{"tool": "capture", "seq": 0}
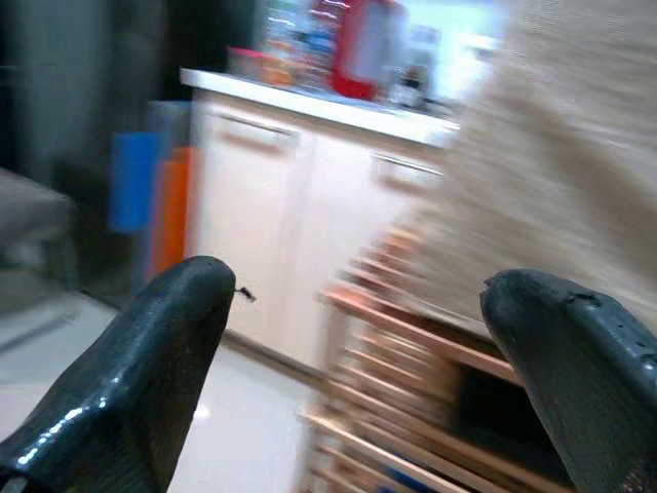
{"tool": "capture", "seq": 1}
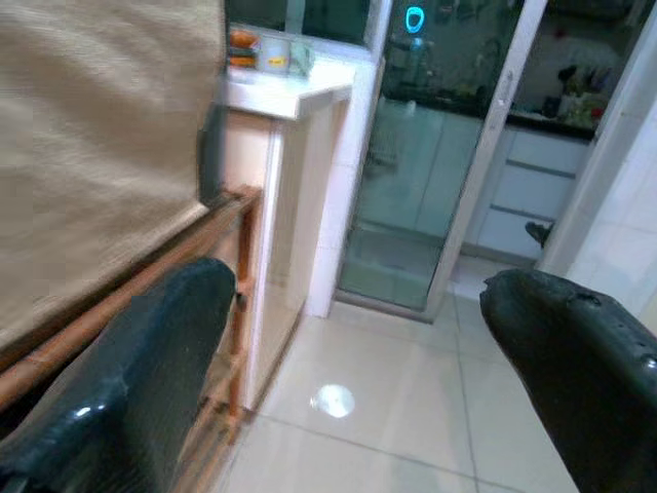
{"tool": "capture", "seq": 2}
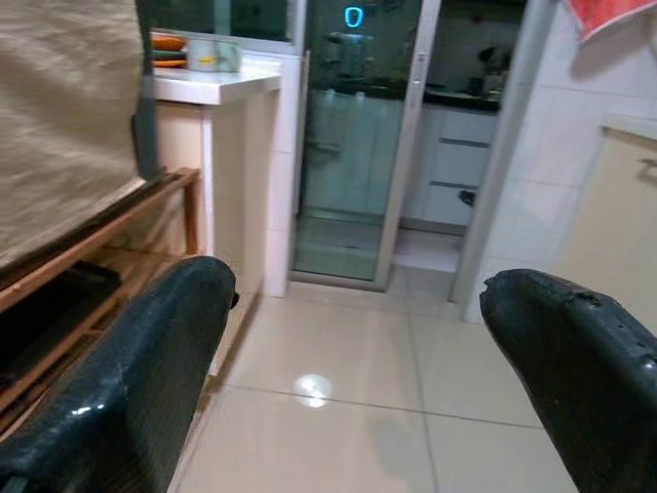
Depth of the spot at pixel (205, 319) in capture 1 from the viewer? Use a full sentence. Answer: In camera coordinates, the spot at pixel (205, 319) in capture 1 has a depth of 89 mm.
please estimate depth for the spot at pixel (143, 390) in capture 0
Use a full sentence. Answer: The estimated depth of the spot at pixel (143, 390) in capture 0 from the camera is 60 mm.
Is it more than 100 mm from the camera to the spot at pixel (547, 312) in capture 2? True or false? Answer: False.
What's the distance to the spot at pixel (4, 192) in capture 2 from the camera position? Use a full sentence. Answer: The spot at pixel (4, 192) in capture 2 is at a depth of 387 mm.
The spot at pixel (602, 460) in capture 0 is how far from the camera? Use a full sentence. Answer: The spot at pixel (602, 460) in capture 0 appears at a camera distance of 69 mm.
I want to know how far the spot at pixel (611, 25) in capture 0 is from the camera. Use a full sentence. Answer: The depth of the spot at pixel (611, 25) in capture 0 is 305 mm.
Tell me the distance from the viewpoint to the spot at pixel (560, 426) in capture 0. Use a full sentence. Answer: The distance from the camera to the spot at pixel (560, 426) in capture 0 is 78 mm.
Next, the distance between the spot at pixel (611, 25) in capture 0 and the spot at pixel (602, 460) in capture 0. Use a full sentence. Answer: The spot at pixel (611, 25) in capture 0 and the spot at pixel (602, 460) in capture 0 sit about 349 mm from each other.
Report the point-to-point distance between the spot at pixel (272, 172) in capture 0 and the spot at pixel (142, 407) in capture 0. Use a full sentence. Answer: The segment joining the spot at pixel (272, 172) in capture 0 and the spot at pixel (142, 407) in capture 0 has a length of 964 mm.
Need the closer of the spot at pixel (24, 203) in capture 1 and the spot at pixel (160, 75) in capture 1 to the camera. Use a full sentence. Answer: Depth-wise, of the spot at pixel (24, 203) in capture 1 and the spot at pixel (160, 75) in capture 1, the nearer is the spot at pixel (24, 203) in capture 1.
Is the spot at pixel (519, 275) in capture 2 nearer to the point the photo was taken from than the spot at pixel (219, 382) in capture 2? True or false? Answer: True.
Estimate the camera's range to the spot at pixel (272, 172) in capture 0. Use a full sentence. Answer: The distance from the camera to the spot at pixel (272, 172) in capture 0 is 998 mm.
